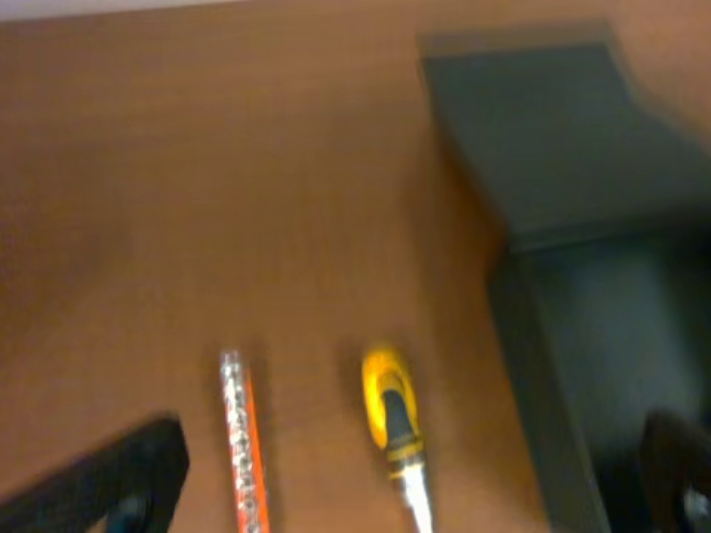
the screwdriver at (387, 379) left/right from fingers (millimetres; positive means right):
-18
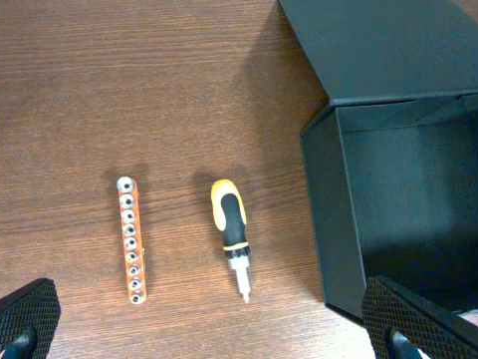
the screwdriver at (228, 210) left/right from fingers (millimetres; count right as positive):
+15
